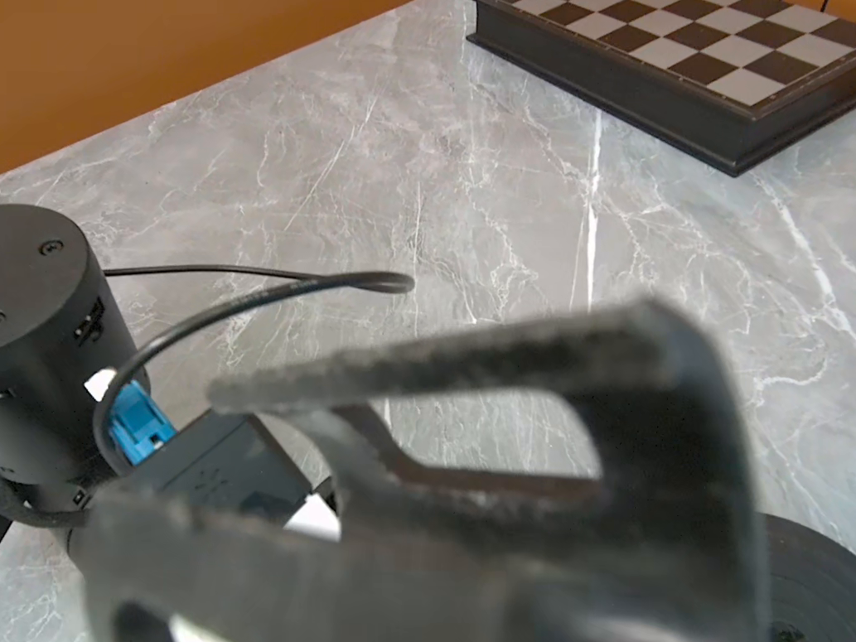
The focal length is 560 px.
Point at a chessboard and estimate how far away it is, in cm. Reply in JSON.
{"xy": [620, 26], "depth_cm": 45.9}
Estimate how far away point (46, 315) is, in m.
0.14
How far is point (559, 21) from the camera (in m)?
0.48
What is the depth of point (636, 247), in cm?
35.8
